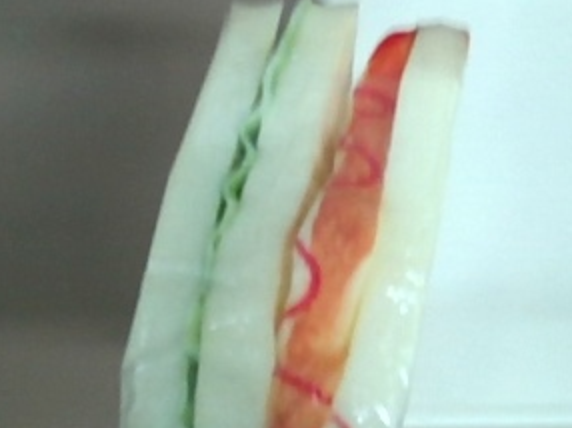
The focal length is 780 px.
camera to the sandwich at (291,323) distance pls
[A] 117 mm [B] 80 mm [C] 55 mm [D] 171 mm
Answer: [A]
The spot at pixel (169,289) vs the spot at pixel (495,229): is the first one nearer the camera?
[A] Yes [B] No
Answer: [A]
In this image, is the spot at pixel (343,65) over 100 mm away from the camera?
[A] No [B] Yes
Answer: [B]
